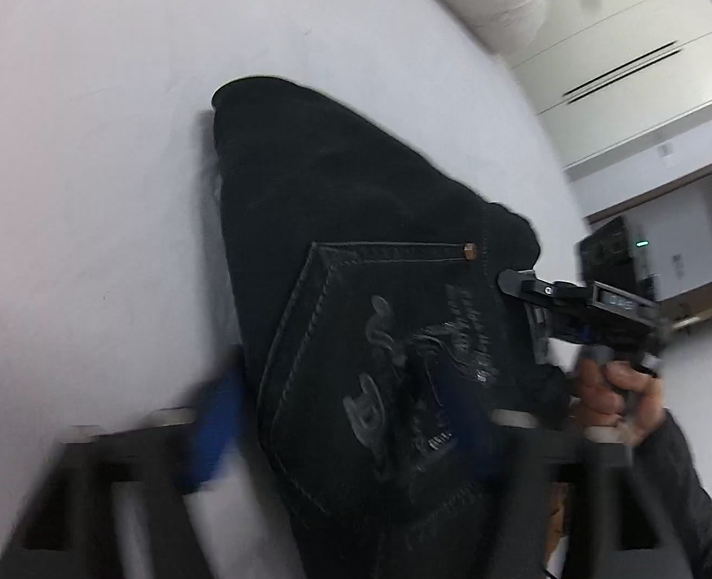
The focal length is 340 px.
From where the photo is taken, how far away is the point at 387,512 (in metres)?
0.104

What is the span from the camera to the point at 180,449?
0.067 m

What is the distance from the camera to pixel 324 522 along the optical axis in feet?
0.328

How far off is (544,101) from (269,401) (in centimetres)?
255.0

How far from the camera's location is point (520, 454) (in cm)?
6.5

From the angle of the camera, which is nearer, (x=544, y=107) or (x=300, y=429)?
(x=300, y=429)

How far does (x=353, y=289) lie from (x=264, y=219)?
0.133ft

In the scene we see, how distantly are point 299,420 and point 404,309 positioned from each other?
0.061 m

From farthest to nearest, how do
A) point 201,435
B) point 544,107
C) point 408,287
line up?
point 544,107 > point 408,287 > point 201,435

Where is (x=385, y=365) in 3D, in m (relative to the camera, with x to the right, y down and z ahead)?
(0.011, 0.028, 0.122)

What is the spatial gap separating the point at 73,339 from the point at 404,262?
129 mm

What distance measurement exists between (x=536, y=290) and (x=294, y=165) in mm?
179

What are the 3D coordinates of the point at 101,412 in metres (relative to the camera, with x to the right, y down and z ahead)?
(-0.077, 0.039, 0.077)

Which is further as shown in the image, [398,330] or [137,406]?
[398,330]

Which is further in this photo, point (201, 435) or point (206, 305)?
point (206, 305)

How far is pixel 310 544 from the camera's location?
9.9cm

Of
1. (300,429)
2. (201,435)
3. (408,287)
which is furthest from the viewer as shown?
(408,287)

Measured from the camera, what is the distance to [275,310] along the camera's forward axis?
110mm

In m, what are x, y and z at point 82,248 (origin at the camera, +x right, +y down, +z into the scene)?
(-0.089, -0.012, 0.084)

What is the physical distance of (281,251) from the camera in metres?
0.116

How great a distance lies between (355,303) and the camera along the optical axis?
0.122 meters

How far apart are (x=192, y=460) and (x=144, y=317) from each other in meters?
0.052

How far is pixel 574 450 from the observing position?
6.5 cm
